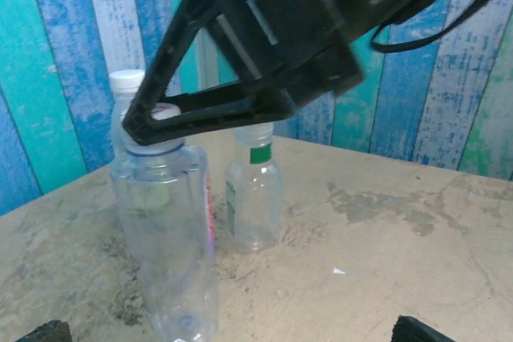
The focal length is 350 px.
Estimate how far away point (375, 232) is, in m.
0.46
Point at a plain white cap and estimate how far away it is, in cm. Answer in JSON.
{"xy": [125, 81], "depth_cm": 37.2}
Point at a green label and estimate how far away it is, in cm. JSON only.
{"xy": [230, 193], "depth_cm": 40.4}
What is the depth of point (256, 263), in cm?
41.6
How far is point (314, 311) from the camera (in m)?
0.35
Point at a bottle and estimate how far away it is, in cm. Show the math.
Location: (253, 175)
Opposite edges: (226, 188), (280, 187)
Apparent span = √((280 - 226)² + (188 - 187)²) = 54 px
True span ≈ 6.2 cm
Depth = focal length × true span / apparent span = 350 × 6.2 / 54 = 40.2 cm
